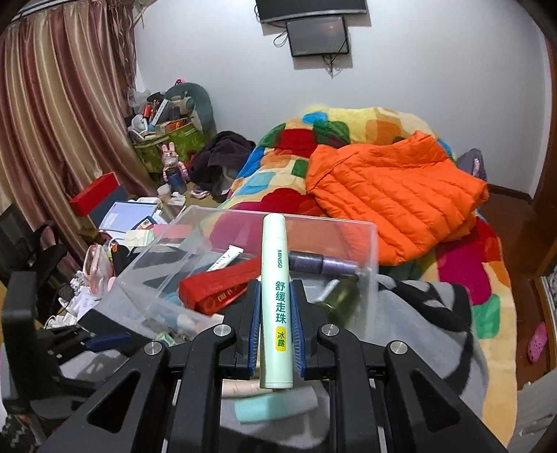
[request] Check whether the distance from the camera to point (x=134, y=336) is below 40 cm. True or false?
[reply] True.
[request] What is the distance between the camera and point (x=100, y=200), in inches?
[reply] 33.4 in.
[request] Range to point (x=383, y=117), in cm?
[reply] 69.1 cm.
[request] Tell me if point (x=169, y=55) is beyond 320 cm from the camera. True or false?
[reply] False.
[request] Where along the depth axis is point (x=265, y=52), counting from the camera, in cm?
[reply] 127.5 cm.
